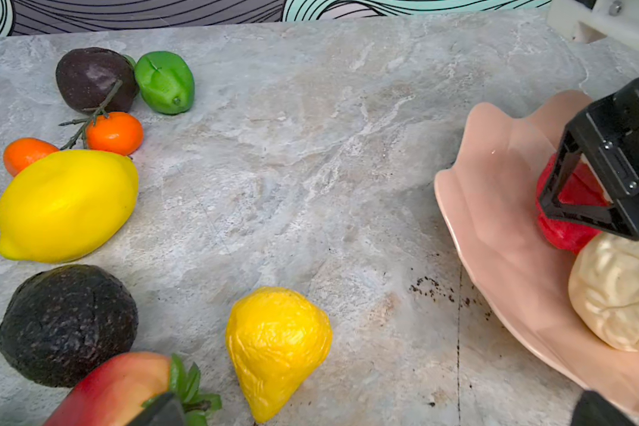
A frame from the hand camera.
> Which side edge of the image does the beige bumpy ball near (630, 299) manage to be nearer to than the red-yellow leafy fruit near (99, 411), right or left?
right
> If a robot asked for the item further right, in the camera's view, chose wrongly, which did it take, the beige bumpy ball near (630, 299) or the red-yellow leafy fruit near (99, 411)?
the red-yellow leafy fruit
> After giving the photo a quarter turn to the left, is the gripper below or above the yellow pear-shaped fruit near (277, 348)?
above
